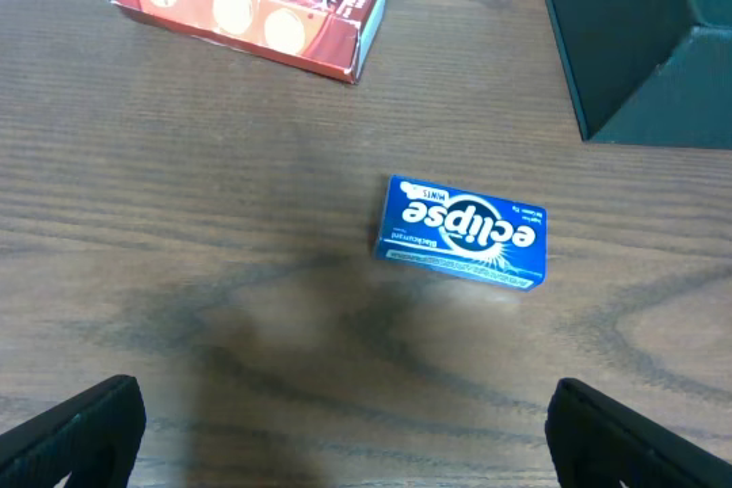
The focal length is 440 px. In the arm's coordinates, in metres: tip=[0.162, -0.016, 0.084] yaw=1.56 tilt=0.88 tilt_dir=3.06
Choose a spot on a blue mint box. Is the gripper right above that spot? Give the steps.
Blue mint box: pixel (466, 235)
Spot straight below the gripper: (320, 420)
Offset right in the image ≈ 0.063 m
Offset up in the image ≈ 0.077 m
Image right, in the arm's axes = (cos(yaw), sin(yaw)) = (cos(1.56), sin(1.56)) = (0.011, 1.000)
Image up, in the arm's axes = (-sin(yaw), cos(yaw)) = (-1.000, 0.011)
Move = offset right × image right + offset up × image up = 0.063 × (0.011, 1.000) + 0.077 × (-1.000, 0.011) = (-0.076, 0.064) m
Goal = tip + move = (0.162, -0.016) + (-0.076, 0.064) = (0.086, 0.048) m
Length of the move = √((-0.076)² + 0.064²) = 0.099 m
Lined up (within 0.02 m)? 0.099 ≥ 0.02, so no
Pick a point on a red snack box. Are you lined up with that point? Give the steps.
Red snack box: pixel (313, 34)
Spot straight below the gripper: (320, 420)
Offset right in the image ≈ -0.010 m
Offset up in the image ≈ 0.183 m
Image right, in the arm's axes = (cos(yaw), sin(yaw)) = (cos(1.56), sin(1.56)) = (0.011, 1.000)
Image up, in the arm's axes = (-sin(yaw), cos(yaw)) = (-1.000, 0.011)
Move = offset right × image right + offset up × image up = -0.010 × (0.011, 1.000) + 0.183 × (-1.000, 0.011) = (-0.183, -0.008) m
Goal = tip + move = (0.162, -0.016) + (-0.183, -0.008) = (-0.021, -0.024) m
Length of the move = √((-0.183)² + (-0.008)²) = 0.183 m
Lined up (within 0.02 m)? 0.183 ≥ 0.02, so no
